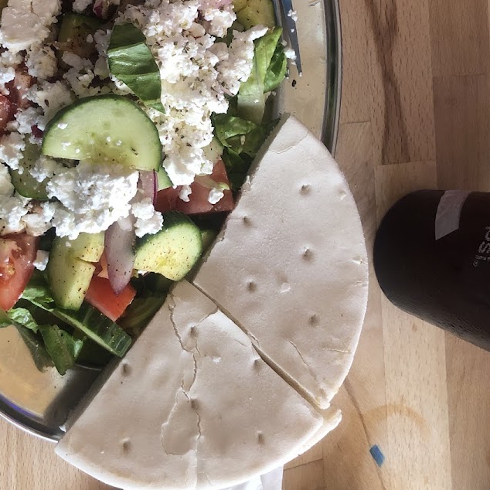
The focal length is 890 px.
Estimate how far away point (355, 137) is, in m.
0.449
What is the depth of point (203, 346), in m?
0.387
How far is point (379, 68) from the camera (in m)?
0.451
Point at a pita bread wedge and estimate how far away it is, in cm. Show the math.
Pixel: (294, 265)
Edge pixels: (284, 123), (319, 406)
Apparent size = √((319 - 284)² + (406 - 123)²) = 285 px
Real size ≈ 12.7 cm
Distance from the camera = focal length × real size / apparent size = 890 × 12.7 / 285 = 39.7 cm
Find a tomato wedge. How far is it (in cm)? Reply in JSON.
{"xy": [1, 263], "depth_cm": 36.3}
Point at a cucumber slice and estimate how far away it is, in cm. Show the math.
Pixel: (104, 133)
Edge pixels: (47, 127), (159, 141)
Apparent size = √((159 - 47)² + (141 - 127)²) = 113 px
Real size ≈ 4.4 cm
Distance from the camera = focal length × real size / apparent size = 890 × 4.4 / 113 = 34.7 cm
